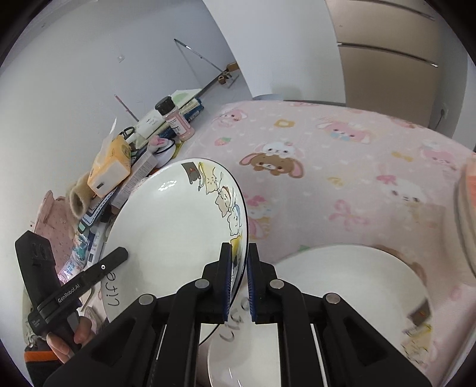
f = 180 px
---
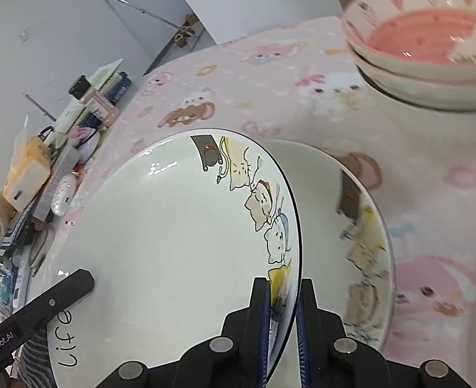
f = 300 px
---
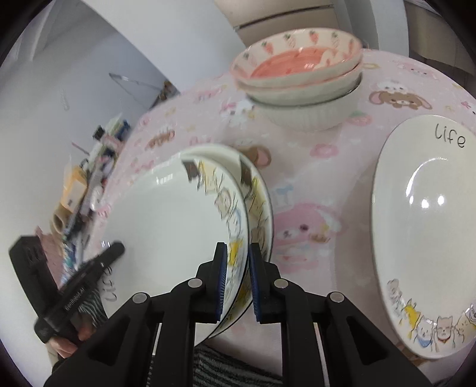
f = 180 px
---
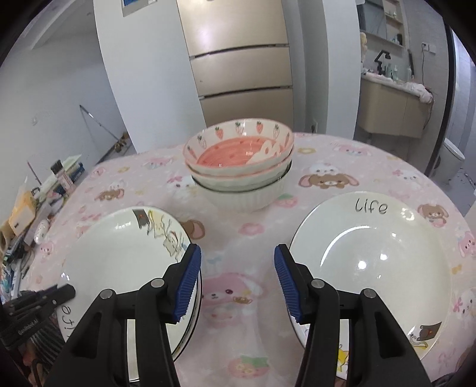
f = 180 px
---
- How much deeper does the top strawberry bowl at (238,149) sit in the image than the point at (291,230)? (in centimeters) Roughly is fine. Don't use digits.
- four centimetres
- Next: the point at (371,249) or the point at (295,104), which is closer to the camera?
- the point at (371,249)
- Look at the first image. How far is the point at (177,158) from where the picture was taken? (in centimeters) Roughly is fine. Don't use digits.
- thirty-five centimetres
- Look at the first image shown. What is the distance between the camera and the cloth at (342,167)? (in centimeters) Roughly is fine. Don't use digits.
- twenty centimetres
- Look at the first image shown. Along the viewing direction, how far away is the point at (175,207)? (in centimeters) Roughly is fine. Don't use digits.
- nineteen centimetres
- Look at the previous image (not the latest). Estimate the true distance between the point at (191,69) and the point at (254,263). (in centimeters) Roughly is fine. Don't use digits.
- one hundred seventy-six centimetres
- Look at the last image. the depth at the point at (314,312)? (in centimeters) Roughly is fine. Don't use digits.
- six centimetres
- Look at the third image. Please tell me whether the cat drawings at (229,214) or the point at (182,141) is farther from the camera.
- the point at (182,141)
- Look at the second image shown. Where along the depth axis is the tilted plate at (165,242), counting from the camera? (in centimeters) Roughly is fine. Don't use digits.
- twenty centimetres
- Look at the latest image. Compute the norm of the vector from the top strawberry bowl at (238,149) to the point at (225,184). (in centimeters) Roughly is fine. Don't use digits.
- ten centimetres
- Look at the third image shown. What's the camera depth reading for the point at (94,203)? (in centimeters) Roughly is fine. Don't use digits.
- thirty-six centimetres
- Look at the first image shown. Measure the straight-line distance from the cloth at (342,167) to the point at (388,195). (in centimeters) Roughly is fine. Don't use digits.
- seven centimetres
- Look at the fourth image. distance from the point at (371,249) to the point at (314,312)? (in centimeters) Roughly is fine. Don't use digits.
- sixteen centimetres
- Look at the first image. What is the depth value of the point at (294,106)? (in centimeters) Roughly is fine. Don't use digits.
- thirty centimetres
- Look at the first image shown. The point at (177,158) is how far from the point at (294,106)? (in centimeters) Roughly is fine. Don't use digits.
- twenty-five centimetres
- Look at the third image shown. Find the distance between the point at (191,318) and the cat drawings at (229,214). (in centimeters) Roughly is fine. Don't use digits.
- ten centimetres
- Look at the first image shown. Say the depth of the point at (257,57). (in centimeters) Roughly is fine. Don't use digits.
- one hundred sixteen centimetres
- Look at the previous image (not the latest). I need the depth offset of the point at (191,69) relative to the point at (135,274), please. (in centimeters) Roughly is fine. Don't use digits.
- one hundred eleven centimetres
